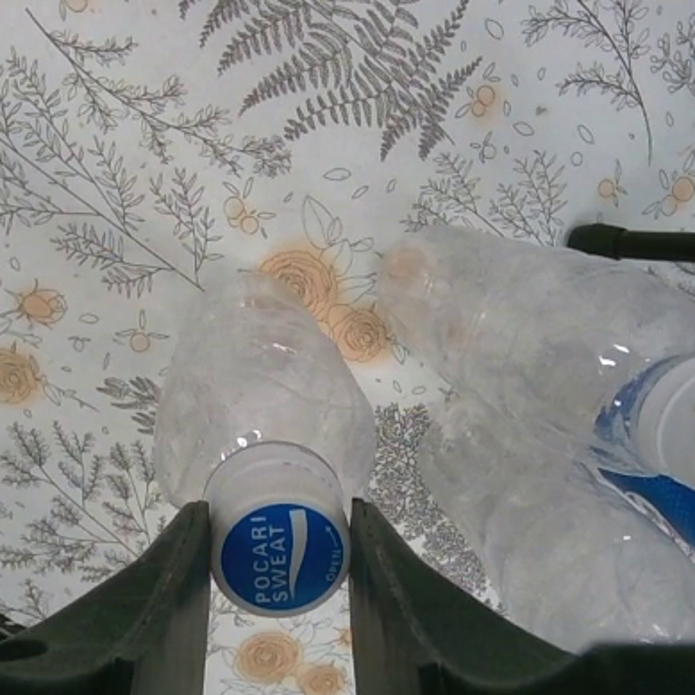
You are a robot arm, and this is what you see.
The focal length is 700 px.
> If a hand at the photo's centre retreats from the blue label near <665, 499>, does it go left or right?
left
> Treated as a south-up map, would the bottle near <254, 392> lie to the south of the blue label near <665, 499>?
yes
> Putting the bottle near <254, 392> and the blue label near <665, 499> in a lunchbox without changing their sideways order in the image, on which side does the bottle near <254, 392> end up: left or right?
left
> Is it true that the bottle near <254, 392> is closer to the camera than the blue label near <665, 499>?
yes
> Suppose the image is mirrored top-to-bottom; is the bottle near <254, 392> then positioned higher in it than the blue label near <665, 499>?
no
